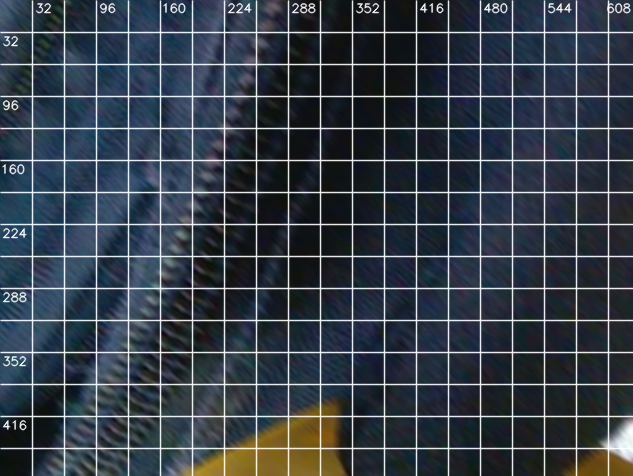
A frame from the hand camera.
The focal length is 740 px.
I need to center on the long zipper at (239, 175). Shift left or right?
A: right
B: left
B
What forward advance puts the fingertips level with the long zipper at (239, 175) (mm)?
14 mm.
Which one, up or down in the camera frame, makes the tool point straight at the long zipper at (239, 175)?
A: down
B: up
B
